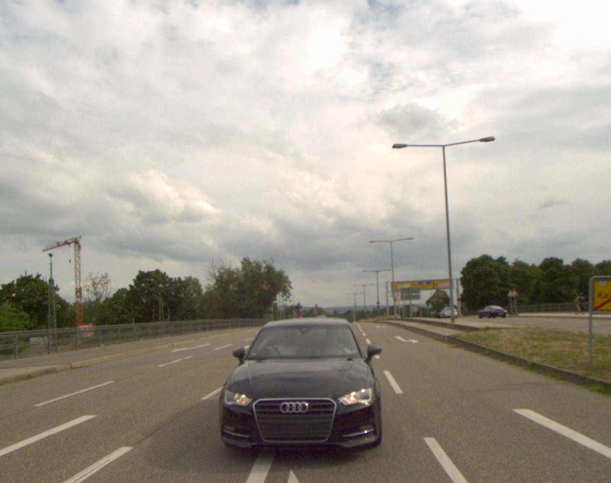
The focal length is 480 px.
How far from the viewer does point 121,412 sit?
793 cm

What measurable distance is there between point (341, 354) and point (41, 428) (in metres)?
4.86

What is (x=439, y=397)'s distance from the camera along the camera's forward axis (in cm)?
822

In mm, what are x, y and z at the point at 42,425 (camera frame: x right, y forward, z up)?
(-4301, 7304, -2978)

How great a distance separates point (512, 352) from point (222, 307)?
2415 inches

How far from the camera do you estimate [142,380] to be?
38.6 feet

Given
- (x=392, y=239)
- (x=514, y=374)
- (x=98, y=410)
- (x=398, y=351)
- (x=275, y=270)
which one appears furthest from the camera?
(x=275, y=270)

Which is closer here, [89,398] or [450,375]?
[89,398]

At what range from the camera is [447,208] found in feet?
90.0

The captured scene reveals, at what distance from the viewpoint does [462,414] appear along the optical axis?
22.7 feet

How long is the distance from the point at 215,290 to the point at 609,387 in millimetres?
69824

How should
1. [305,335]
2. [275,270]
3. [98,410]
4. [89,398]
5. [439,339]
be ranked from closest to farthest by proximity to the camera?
[305,335], [98,410], [89,398], [439,339], [275,270]

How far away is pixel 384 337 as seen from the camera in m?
23.3

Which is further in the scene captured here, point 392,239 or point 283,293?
point 283,293

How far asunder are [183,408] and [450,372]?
6474mm

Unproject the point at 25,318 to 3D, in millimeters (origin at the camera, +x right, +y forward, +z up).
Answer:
(-43467, 71818, -11929)

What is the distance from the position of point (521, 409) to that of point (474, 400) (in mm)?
811

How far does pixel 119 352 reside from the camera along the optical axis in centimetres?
2029

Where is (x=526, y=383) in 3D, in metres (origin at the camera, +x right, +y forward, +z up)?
(4.42, 9.36, -2.85)

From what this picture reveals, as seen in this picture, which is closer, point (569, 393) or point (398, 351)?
point (569, 393)

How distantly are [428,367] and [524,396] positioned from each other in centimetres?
404

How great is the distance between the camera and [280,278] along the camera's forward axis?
238ft

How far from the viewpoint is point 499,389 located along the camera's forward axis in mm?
8863
